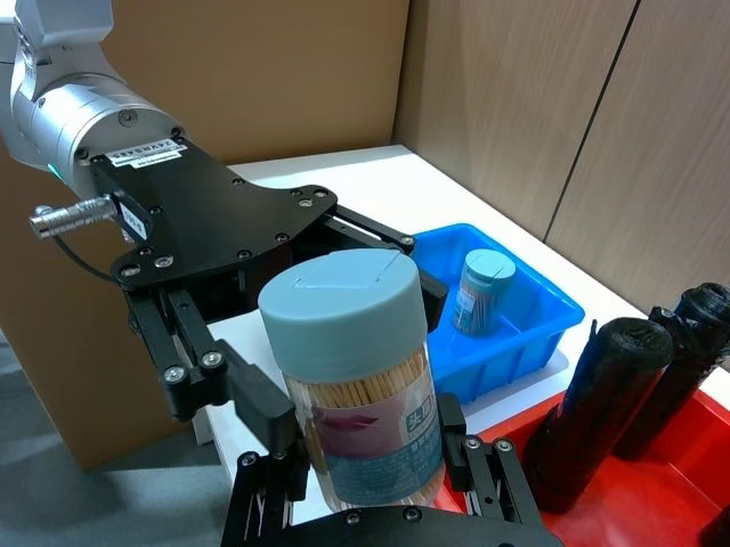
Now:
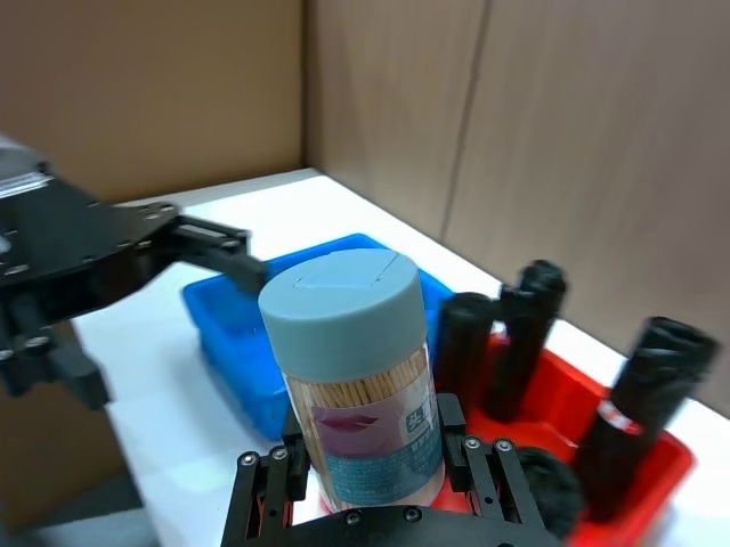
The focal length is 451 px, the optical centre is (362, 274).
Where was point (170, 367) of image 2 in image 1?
[262, 350]
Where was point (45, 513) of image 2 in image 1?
[116, 458]
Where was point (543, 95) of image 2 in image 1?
[710, 83]
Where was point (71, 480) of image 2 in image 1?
[141, 432]
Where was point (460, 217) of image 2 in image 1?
[572, 216]
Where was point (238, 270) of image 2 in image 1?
hidden
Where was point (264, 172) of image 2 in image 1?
[353, 148]
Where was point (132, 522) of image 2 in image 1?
[194, 478]
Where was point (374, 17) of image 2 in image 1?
out of view
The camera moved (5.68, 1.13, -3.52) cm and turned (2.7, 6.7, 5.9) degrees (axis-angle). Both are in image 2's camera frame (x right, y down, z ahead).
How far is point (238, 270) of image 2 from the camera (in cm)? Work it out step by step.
In image 1: hidden, so can't triangulate
Estimated depth ~ 21.7 cm
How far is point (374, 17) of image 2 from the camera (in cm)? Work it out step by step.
In image 1: out of view, so can't triangulate
Estimated depth ~ 66.8 cm
